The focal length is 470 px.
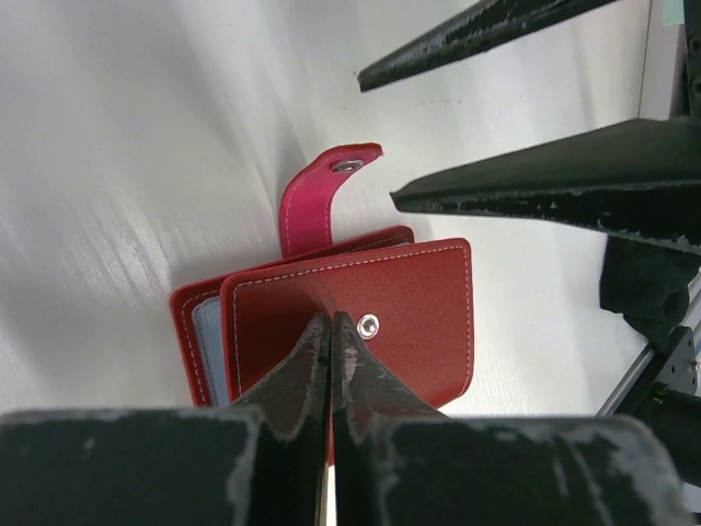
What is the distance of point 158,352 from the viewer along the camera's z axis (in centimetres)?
14.1

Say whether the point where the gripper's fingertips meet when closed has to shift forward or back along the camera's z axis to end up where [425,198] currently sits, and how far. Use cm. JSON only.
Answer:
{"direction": "back", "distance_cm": 3.3}

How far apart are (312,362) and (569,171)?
66mm

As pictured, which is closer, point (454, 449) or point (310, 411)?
point (454, 449)

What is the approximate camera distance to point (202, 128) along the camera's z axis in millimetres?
146

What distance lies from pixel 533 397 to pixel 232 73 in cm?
23.6

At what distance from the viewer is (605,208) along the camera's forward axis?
9.1 centimetres

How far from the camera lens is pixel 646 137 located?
0.104 m

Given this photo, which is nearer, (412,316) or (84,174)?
(84,174)

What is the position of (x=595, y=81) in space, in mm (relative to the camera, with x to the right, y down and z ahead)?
(153, -114, 299)

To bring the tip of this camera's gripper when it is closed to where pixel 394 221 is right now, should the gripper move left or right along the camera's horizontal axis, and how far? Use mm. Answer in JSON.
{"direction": "right", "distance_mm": 25}

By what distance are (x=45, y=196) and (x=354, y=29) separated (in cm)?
12.4

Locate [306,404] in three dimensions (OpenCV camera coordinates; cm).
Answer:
(-0.7, 2.4, 7.8)

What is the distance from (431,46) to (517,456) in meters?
0.091

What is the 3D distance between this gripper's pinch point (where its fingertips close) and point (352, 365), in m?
0.052

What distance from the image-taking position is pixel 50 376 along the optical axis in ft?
0.405

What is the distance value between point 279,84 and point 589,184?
11.0 centimetres

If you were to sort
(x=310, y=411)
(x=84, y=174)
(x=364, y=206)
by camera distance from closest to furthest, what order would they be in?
(x=310, y=411) < (x=84, y=174) < (x=364, y=206)

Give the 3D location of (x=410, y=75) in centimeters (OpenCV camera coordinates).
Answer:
(1.3, -4.2, 10.7)

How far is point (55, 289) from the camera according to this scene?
0.123 meters

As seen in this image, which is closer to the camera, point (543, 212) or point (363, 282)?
point (543, 212)

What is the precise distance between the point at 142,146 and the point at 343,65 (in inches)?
3.24

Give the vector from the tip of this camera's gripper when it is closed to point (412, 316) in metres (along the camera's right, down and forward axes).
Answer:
(0.029, 0.001, 0.027)

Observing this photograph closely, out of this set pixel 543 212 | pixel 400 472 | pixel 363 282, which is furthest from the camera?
pixel 363 282

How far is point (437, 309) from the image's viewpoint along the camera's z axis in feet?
0.599

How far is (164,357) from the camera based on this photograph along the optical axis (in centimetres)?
14.2

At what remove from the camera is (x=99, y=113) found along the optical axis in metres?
0.127
